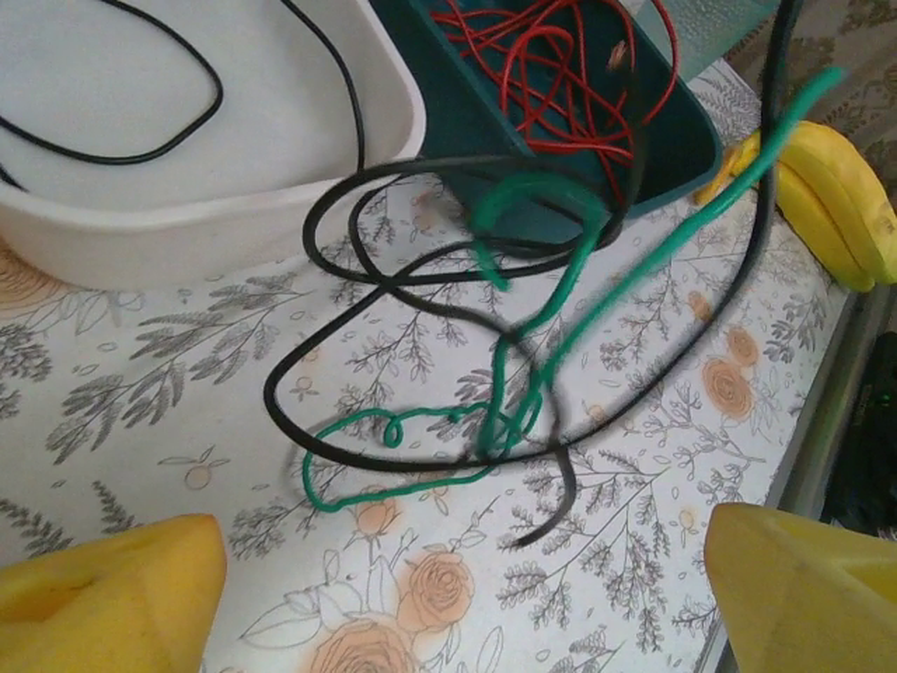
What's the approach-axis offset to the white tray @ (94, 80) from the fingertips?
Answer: About 19.0 centimeters.
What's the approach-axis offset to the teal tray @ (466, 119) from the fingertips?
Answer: About 20.5 centimeters.
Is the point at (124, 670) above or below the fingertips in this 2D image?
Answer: Below.
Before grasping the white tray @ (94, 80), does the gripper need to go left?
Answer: Yep.
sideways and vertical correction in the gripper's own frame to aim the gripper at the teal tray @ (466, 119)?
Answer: Right by 0.3 centimeters; up by 5.2 centimeters.
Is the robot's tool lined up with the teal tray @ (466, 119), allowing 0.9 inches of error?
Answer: Nope.
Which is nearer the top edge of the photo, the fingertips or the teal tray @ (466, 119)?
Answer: The teal tray @ (466, 119).
